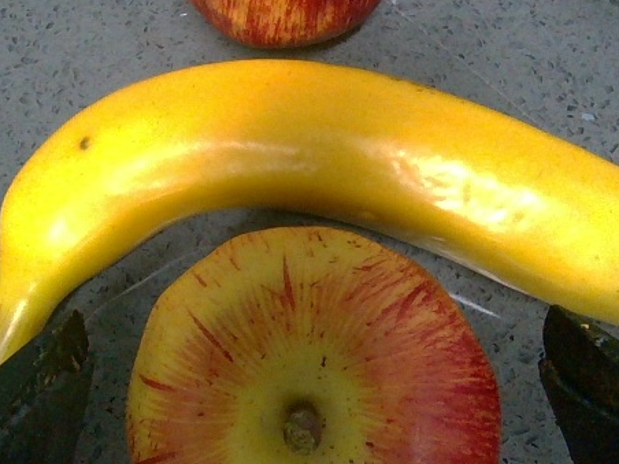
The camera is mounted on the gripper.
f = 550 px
Could you tell me the side and height adjustment to line the gripper up with the red apple? Use cm. Count left and up as positive.
(-0.1, -0.3)

need to line the fingers up with the yellow banana, which way, left or right?
right

How much more forward travel do the fingers need to be level with the yellow banana? Use cm.
4.1

